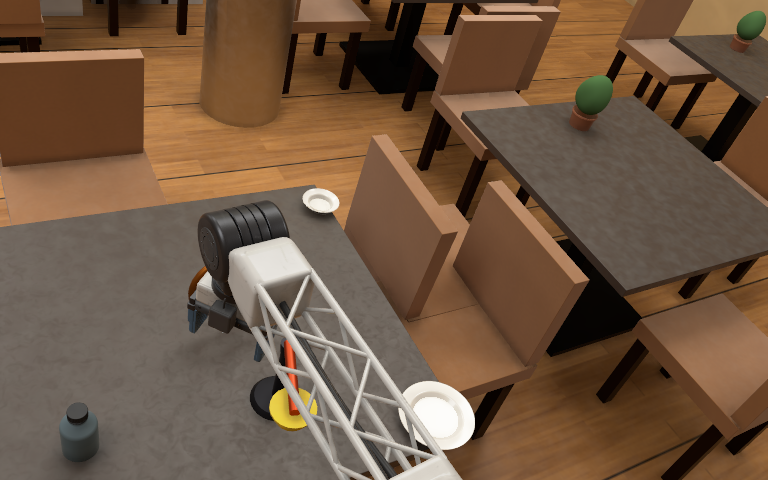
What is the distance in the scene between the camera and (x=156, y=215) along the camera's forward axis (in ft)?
6.754

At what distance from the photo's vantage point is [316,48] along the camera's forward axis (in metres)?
4.473

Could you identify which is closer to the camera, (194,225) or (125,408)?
(125,408)

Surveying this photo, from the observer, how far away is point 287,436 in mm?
1630

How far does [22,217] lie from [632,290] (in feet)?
6.684

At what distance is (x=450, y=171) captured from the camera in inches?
153.66

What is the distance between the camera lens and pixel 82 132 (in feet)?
8.162

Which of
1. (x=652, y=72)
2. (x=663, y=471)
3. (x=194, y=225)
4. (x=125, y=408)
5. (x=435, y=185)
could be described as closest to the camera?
(x=125, y=408)

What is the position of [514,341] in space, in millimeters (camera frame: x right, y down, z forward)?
(441, 343, 2354)

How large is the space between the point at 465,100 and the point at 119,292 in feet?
7.322

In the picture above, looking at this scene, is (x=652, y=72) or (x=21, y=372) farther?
(x=652, y=72)

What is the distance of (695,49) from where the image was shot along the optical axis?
13.448ft

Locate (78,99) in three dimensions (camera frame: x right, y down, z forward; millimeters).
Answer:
(-1049, -482, 2394)

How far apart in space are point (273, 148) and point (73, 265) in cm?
192.0

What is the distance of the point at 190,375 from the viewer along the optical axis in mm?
1689

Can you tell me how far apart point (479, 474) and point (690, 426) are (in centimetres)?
103.1

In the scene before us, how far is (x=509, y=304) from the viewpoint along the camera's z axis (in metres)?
2.345

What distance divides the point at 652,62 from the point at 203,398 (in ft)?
12.792

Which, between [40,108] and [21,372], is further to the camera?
[40,108]

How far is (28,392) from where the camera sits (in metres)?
1.559

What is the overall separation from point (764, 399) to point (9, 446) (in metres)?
2.174

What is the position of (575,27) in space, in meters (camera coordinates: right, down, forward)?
(1.622, -1.800, 5.906)

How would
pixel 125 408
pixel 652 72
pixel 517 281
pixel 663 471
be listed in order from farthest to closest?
pixel 652 72
pixel 663 471
pixel 517 281
pixel 125 408
